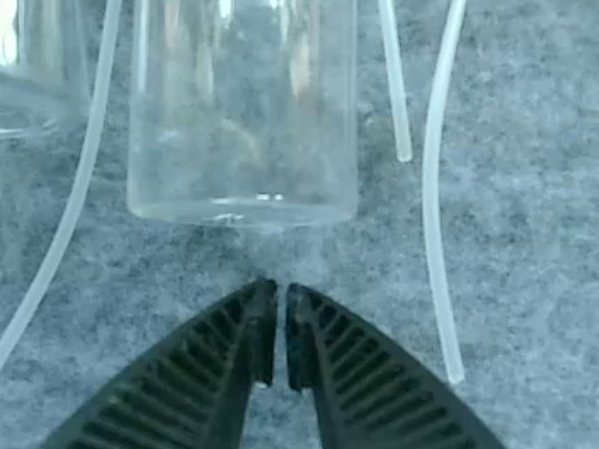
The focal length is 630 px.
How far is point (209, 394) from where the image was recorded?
3.83 inches

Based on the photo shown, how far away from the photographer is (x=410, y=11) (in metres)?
0.138

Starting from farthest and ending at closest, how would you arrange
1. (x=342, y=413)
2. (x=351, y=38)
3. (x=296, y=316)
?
(x=351, y=38) → (x=296, y=316) → (x=342, y=413)

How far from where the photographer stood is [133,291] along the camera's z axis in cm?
14.0

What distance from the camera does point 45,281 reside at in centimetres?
14.2

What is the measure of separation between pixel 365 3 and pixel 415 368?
0.269 feet

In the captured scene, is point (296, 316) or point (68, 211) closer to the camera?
point (296, 316)

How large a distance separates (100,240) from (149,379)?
0.051 meters

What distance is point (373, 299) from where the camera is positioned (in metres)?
0.134

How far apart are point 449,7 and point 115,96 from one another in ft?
0.256

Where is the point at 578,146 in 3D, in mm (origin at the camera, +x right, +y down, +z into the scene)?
(59, -17, 132)

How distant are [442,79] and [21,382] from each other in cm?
11.2

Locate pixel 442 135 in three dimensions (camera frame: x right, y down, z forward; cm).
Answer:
(3.1, -1.9, 13.5)

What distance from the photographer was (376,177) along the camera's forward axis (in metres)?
0.136

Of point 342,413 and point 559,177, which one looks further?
point 559,177

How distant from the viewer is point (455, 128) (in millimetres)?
135

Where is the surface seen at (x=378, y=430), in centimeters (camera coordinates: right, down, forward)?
(1.1, 2.9, 9.0)

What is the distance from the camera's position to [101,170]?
0.469 feet

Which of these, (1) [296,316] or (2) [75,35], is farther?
(2) [75,35]

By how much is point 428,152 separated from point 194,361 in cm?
6.6

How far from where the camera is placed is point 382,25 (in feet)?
0.455

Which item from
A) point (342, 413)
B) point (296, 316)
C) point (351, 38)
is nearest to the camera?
point (342, 413)

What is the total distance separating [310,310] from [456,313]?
34mm
